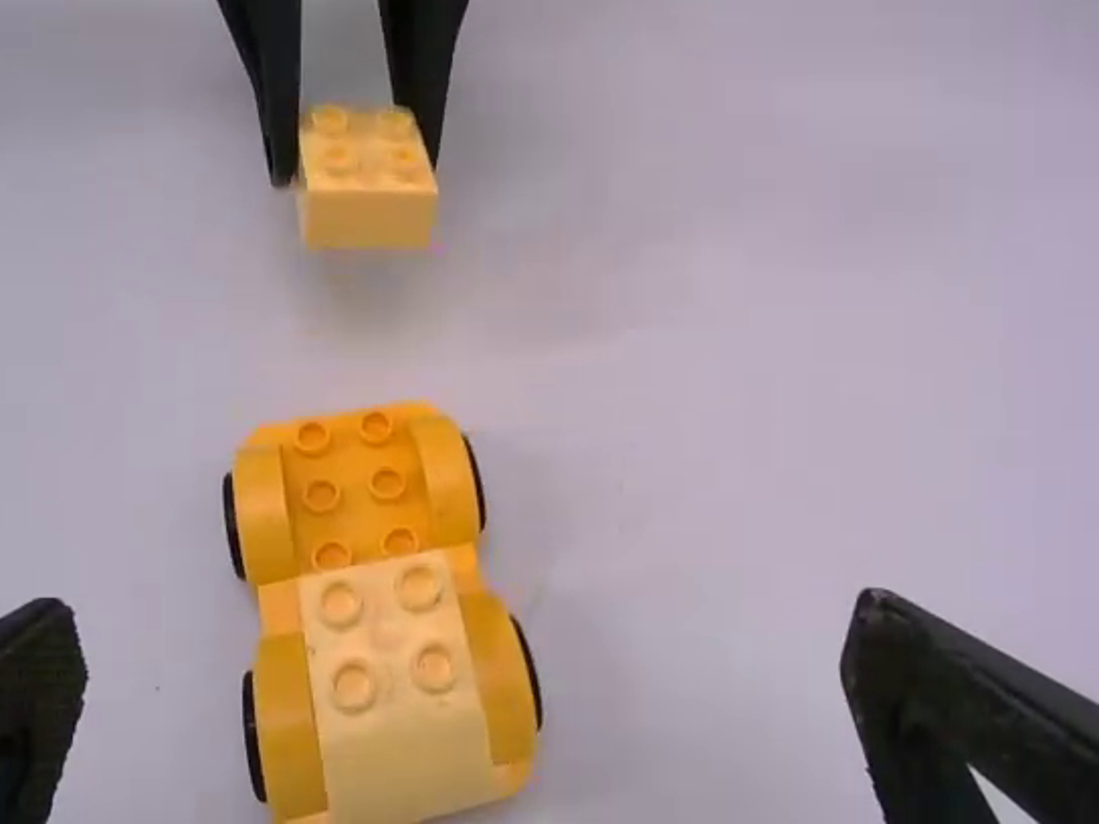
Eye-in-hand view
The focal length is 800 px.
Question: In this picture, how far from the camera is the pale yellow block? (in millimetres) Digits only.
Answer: 191

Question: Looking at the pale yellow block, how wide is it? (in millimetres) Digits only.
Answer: 32

